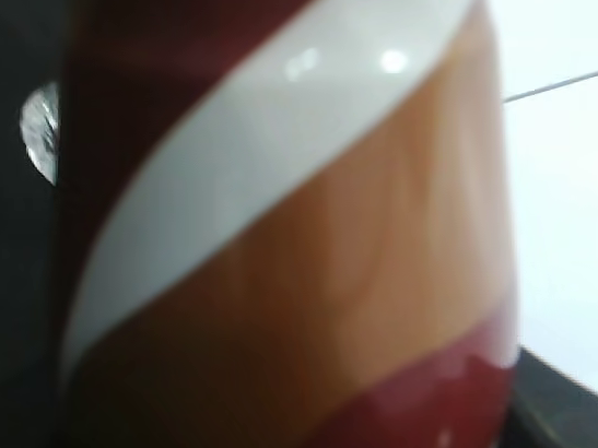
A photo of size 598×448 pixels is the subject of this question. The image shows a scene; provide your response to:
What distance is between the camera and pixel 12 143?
0.841 ft

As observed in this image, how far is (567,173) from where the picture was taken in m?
0.30

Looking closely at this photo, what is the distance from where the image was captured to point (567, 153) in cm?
29.8

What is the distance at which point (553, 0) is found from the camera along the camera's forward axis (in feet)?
0.96

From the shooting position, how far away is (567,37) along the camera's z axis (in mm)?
292

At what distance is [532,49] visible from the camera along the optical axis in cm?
29.4

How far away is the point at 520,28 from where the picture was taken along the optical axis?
0.966 feet
